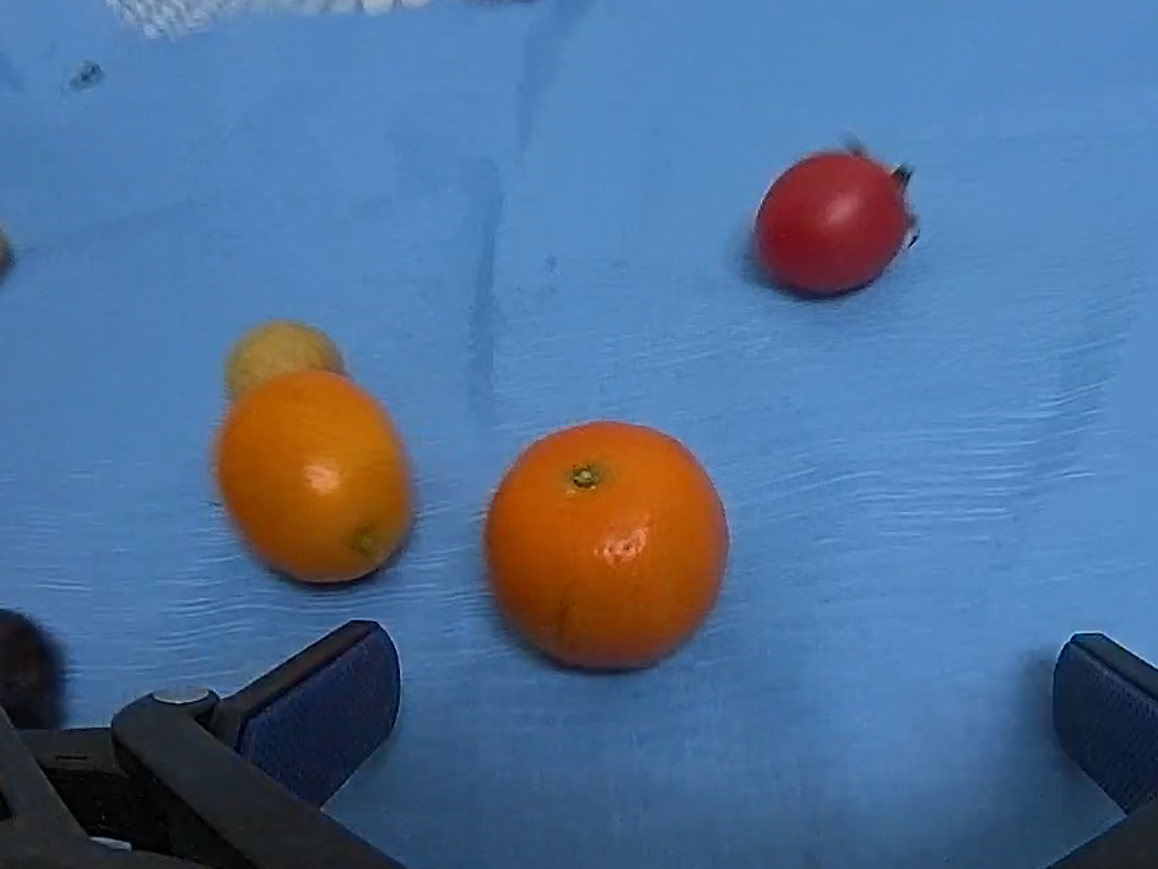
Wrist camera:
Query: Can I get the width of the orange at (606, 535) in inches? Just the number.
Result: 1.4
